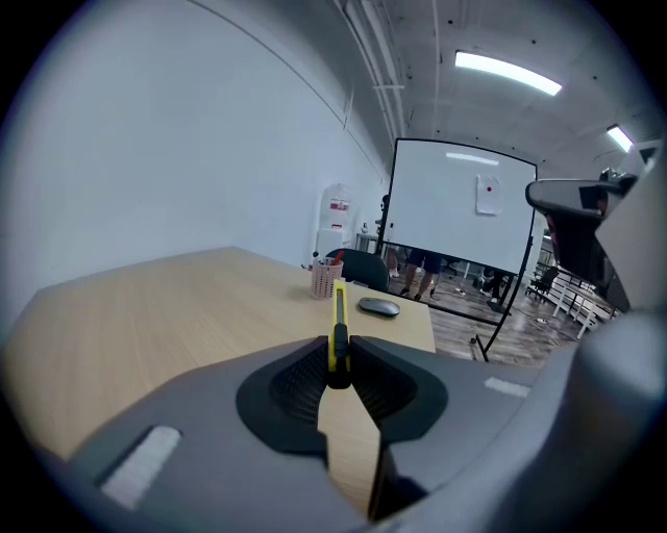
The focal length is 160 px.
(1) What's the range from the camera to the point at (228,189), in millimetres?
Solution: 691 millimetres
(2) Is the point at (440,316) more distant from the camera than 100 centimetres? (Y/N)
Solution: Y
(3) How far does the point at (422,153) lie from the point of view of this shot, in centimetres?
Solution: 93.2 centimetres
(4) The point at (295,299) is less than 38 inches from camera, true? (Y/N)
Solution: Y
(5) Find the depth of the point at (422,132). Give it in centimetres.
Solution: 277.1 centimetres
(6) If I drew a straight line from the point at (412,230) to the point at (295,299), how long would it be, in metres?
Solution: 1.036 metres
